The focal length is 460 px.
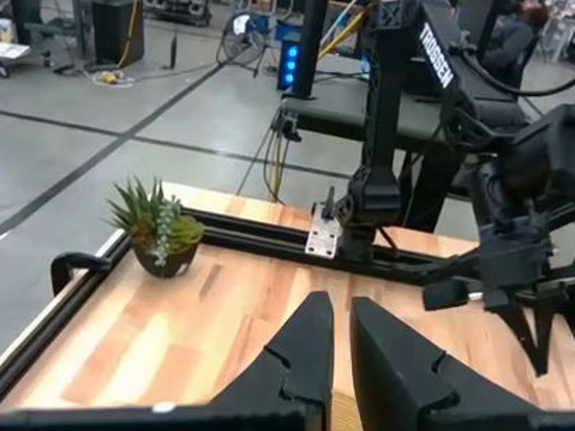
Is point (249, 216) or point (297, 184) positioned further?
point (297, 184)

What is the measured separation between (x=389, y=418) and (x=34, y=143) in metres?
3.30

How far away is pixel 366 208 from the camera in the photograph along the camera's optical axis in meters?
0.69

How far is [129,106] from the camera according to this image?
365.5 cm

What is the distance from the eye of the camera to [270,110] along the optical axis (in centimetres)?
396.2

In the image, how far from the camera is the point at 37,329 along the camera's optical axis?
566mm

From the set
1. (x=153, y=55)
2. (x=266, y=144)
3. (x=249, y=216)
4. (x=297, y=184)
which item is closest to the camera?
(x=249, y=216)

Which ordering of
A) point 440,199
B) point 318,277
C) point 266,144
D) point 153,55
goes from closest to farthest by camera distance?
point 318,277 < point 440,199 < point 266,144 < point 153,55

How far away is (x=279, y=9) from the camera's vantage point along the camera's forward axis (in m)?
5.25

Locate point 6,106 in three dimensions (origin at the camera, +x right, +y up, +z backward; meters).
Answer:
(-2.009, 0.776, -3.361)

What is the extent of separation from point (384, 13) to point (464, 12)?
18.09 inches

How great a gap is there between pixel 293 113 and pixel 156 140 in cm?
234.6

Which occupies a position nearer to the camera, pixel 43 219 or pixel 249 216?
pixel 249 216

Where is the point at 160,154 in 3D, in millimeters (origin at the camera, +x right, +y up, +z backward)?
(-816, 389, -2998)

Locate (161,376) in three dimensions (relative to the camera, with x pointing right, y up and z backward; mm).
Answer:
(-151, -194, -547)

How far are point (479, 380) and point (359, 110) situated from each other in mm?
1037

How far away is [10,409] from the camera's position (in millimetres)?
488

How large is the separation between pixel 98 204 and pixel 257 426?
258.6 cm

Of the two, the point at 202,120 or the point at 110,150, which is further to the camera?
the point at 202,120

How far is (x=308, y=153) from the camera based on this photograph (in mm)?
3300

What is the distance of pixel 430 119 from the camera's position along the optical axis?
1.05 meters

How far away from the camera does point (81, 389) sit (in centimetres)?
51.9

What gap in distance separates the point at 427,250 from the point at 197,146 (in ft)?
8.34
